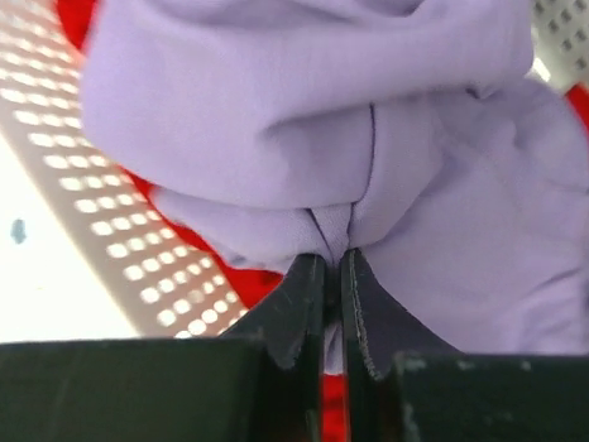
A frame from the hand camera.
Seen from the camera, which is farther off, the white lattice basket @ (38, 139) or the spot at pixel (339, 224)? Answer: Probably the white lattice basket @ (38, 139).
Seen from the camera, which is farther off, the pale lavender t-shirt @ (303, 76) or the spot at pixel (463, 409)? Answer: Probably the pale lavender t-shirt @ (303, 76).
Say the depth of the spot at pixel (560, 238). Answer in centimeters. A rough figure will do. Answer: Estimated at 20 centimeters.
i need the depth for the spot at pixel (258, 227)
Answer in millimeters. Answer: Estimated at 140 millimeters.
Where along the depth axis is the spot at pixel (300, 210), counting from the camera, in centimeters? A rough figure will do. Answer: Maybe 13 centimeters.
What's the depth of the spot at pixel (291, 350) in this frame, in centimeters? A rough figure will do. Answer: 7 centimeters or so.
